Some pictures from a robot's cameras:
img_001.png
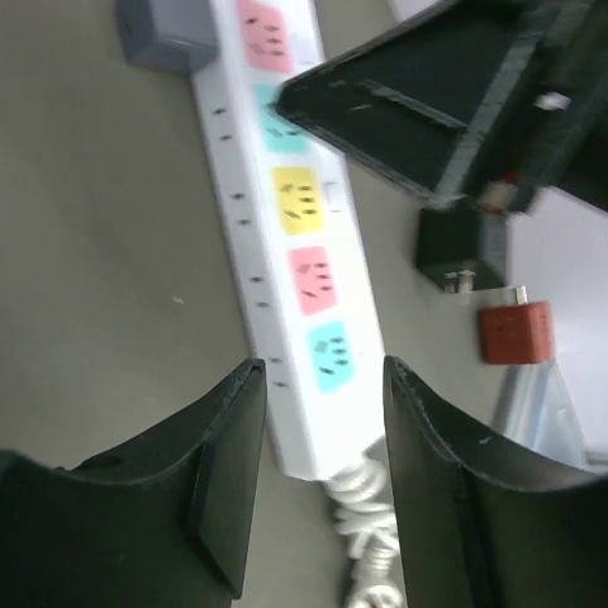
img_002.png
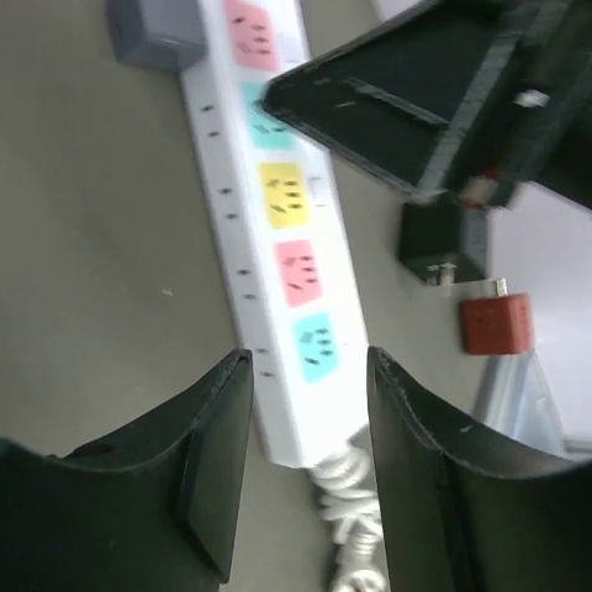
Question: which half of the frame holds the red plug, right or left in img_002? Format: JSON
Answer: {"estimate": "right"}

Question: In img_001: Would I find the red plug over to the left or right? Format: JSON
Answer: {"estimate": "right"}

